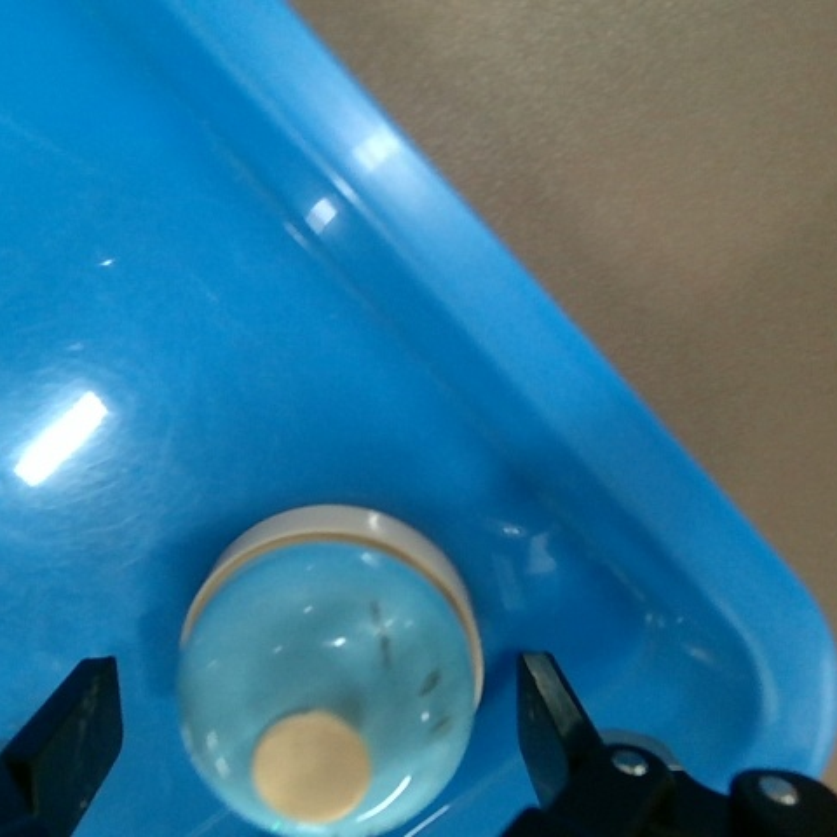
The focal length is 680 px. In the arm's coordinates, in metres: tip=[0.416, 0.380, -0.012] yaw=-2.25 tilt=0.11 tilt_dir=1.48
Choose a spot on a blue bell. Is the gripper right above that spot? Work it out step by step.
Blue bell: pixel (328, 689)
Spot straight below the gripper: (318, 666)
Gap right in the picture ≈ 0.009 m
Gap up in the picture ≈ 0.021 m, ignoring height (the point only appears below the landing spot because of the viewpoint)
Picture right, in the arm's axes = (cos(yaw), sin(yaw)) = (cos(-2.25), sin(-2.25)) = (-0.628, -0.778)
Picture up, in the arm's axes = (-sin(yaw), cos(yaw)) = (0.778, -0.628)
Move = gap right × picture right + gap up × picture up = 0.009 × (-0.628, -0.778) + 0.021 × (0.778, -0.628) = (0.011, -0.020) m
Target = tip + move = (0.416, 0.380) + (0.011, -0.020) = (0.427, 0.360) m
Distance to move = √(0.011² + (-0.020)²) = 0.023 m
Lined up (within 0.02 m)? 0.023 ≥ 0.02, so no
